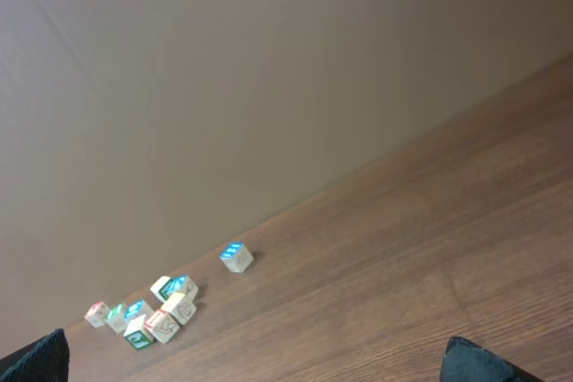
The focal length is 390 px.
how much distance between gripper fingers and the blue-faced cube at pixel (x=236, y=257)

44.7 cm

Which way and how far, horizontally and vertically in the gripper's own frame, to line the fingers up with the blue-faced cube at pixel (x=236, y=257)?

2.9 cm to the left and 21.0 cm down

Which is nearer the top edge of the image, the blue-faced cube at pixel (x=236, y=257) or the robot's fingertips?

the blue-faced cube at pixel (x=236, y=257)

